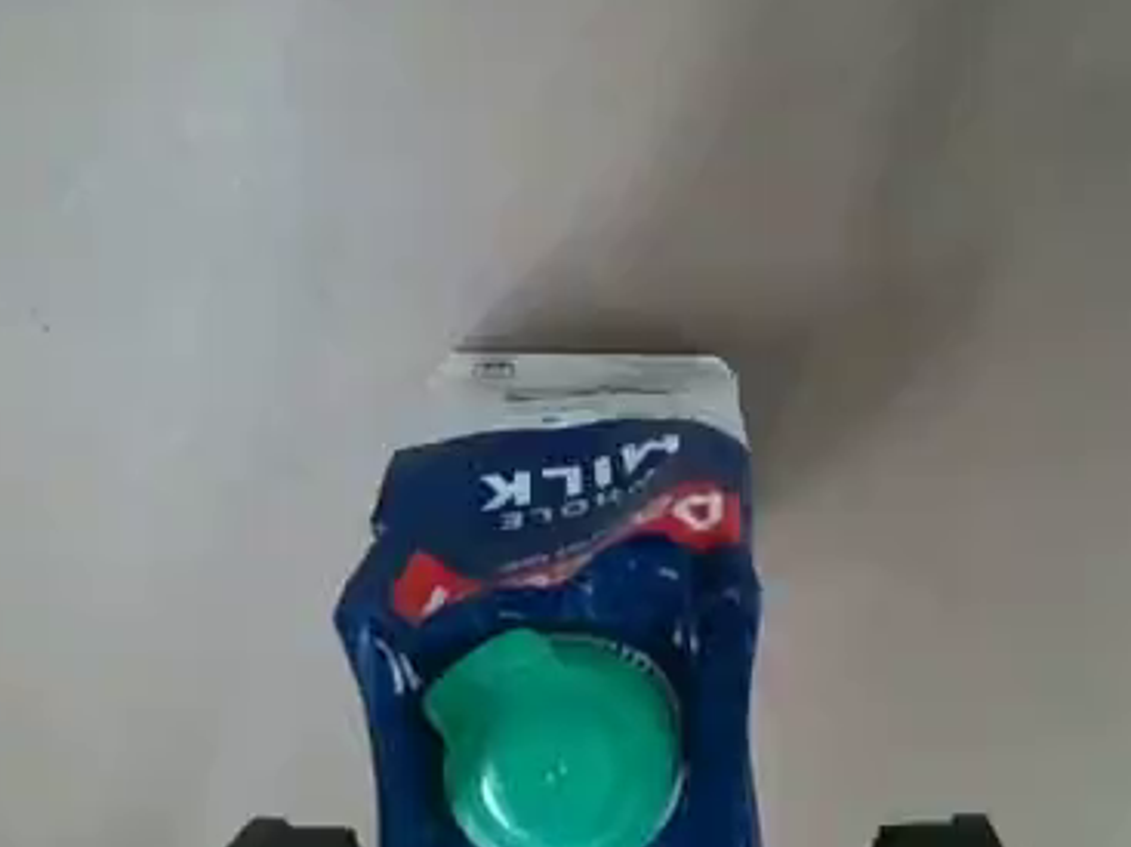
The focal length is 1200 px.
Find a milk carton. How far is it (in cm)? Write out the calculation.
Location: (565, 762)
Endpoints: (372, 732), (748, 729)
Size in the image = √((748 - 372)² + (732 - 729)²) = 376 px
Physical size ≈ 5.1 cm
Distance from the camera = focal length × physical size / size in the image = 1200 × 5.1 / 376 = 16.3 cm
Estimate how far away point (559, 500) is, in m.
0.187
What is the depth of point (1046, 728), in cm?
38.4
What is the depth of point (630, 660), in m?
0.160
